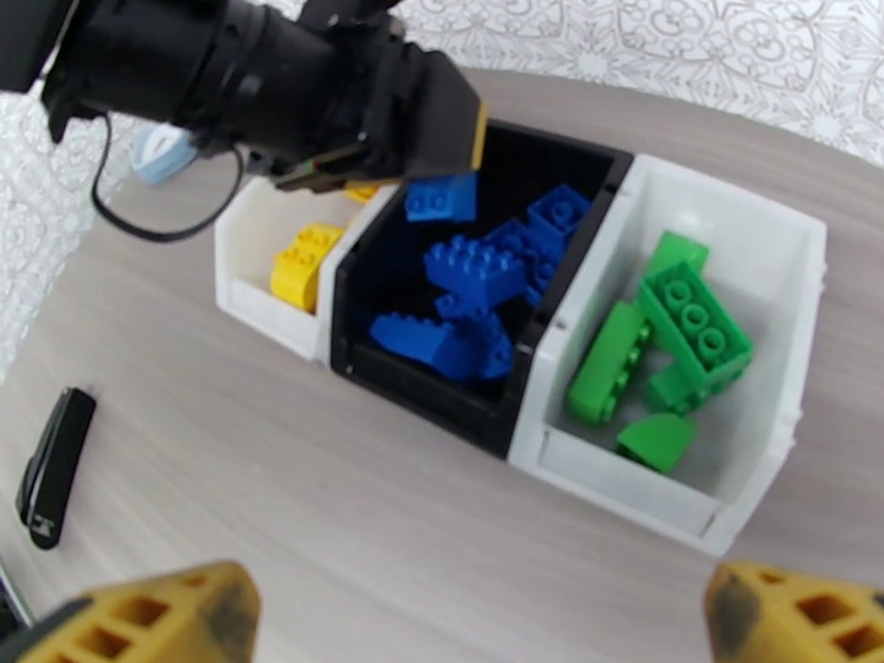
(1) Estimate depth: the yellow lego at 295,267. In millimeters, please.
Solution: 310 mm
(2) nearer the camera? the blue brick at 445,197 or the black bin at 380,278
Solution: the blue brick
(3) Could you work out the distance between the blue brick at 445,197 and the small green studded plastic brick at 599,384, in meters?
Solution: 0.12 m
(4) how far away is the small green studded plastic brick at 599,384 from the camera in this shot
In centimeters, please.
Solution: 26 cm
